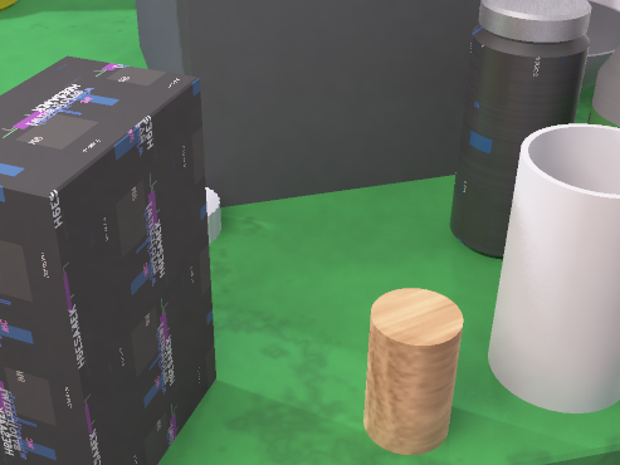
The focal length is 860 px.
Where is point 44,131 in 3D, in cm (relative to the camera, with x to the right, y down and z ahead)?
(-8.9, -3.4, 28.6)

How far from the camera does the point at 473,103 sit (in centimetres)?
46.0

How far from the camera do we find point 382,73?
526 mm

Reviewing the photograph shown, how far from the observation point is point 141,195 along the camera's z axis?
303mm

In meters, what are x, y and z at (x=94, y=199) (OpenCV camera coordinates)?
(-0.069, -0.011, 0.274)

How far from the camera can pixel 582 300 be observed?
0.36 metres

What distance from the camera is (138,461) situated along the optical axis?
347 mm

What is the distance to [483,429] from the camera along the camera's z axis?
38.7 centimetres

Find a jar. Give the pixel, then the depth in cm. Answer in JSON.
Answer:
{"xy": [513, 99], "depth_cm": 44.1}

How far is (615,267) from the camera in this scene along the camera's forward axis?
0.35m

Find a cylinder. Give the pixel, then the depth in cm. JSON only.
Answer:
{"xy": [411, 370], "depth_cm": 34.7}

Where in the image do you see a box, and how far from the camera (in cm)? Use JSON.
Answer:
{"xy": [68, 280], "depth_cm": 26.9}

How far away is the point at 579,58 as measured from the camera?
0.43 meters
